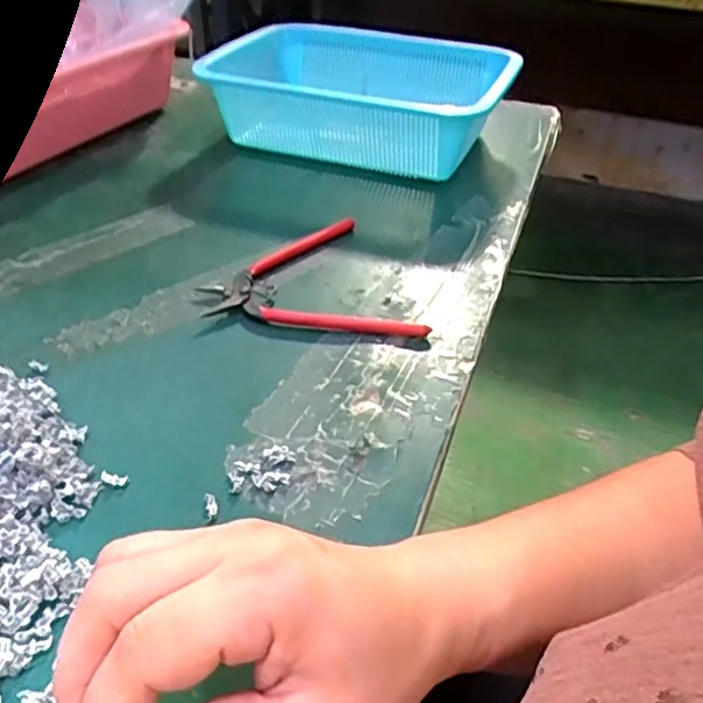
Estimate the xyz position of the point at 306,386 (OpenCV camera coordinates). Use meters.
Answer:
(-0.025, 0.020, 0.373)

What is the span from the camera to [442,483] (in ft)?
4.055

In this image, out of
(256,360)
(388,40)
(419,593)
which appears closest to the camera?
(419,593)

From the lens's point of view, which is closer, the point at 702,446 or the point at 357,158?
the point at 702,446

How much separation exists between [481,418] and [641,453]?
33.5 centimetres

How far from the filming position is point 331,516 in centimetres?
30.6

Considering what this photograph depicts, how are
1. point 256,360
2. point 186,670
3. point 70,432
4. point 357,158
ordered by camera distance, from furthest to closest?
point 357,158 > point 256,360 > point 70,432 > point 186,670

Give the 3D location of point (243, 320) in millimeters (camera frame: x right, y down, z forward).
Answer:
(-67, -19, 417)

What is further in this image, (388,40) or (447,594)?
(388,40)

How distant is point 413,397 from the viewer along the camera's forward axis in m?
0.367

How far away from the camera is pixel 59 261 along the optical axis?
470 mm

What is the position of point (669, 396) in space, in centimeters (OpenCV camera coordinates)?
(71.4, 10.1, 150.4)

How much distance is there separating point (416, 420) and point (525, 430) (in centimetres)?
108.8

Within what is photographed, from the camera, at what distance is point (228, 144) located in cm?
61.0

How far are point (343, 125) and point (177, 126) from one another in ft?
0.632

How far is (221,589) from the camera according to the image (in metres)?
0.180

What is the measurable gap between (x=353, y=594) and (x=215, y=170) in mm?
468

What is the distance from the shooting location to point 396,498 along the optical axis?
314 mm

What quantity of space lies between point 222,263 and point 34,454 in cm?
20.4

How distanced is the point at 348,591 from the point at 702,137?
244.3 cm

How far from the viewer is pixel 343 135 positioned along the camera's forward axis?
0.568 metres

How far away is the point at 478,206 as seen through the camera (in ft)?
1.767
